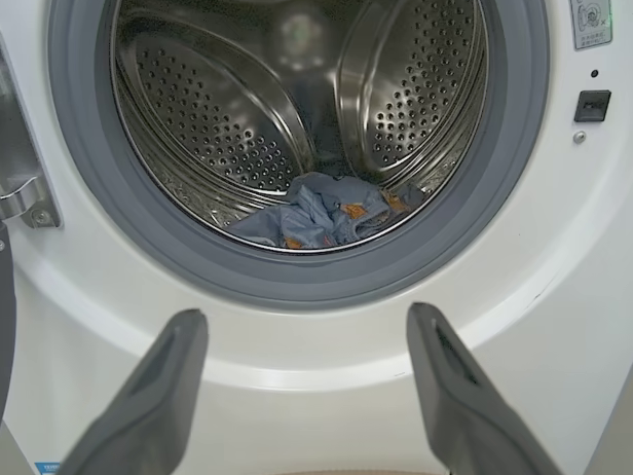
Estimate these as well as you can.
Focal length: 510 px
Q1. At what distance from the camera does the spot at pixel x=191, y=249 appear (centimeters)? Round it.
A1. approx. 38 centimeters

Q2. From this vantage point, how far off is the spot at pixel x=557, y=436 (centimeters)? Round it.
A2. approx. 48 centimeters

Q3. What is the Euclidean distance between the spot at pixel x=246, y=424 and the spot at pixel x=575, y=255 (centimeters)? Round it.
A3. approx. 31 centimeters

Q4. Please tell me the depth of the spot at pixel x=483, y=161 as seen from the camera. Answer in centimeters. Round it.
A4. approx. 35 centimeters

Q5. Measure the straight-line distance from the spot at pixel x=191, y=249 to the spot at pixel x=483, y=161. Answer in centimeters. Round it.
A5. approx. 22 centimeters

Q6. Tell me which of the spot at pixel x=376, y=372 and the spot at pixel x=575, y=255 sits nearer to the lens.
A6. the spot at pixel x=575, y=255

